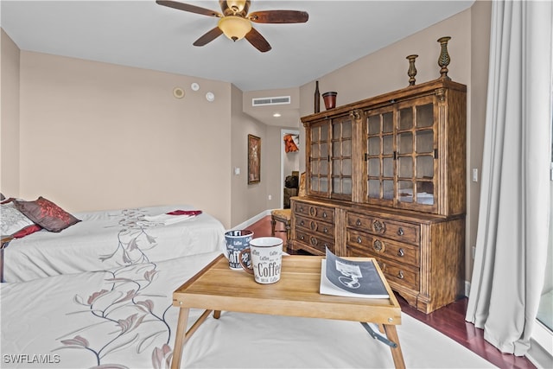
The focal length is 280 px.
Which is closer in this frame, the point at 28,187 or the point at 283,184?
the point at 28,187

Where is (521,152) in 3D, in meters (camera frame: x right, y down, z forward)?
(1.44, -0.19, 1.65)

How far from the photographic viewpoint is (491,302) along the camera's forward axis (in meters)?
1.80

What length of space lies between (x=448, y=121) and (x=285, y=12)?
4.95 ft

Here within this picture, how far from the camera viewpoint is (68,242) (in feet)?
5.86

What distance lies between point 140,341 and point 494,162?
217 cm

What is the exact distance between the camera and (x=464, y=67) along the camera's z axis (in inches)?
95.7

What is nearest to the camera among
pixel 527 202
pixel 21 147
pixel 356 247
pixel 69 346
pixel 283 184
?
pixel 69 346

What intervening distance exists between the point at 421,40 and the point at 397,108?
2.91ft

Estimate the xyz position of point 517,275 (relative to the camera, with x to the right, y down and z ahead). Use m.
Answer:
(1.43, 0.54, 1.66)

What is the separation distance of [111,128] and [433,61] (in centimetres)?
393

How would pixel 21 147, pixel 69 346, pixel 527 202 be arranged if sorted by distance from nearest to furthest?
pixel 69 346 < pixel 527 202 < pixel 21 147

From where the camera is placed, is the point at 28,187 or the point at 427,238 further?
the point at 28,187

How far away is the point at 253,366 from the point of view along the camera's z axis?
2.53 ft

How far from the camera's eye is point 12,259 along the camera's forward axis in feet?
5.27

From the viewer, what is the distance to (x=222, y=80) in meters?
4.48

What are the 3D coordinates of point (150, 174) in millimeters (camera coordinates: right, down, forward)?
(-1827, -151, 4062)

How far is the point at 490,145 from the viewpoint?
189cm

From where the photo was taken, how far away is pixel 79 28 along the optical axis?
282 cm

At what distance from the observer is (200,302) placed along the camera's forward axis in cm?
82

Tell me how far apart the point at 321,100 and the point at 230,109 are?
4.86 feet

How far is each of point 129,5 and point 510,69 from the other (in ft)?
9.52

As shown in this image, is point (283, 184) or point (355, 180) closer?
point (355, 180)
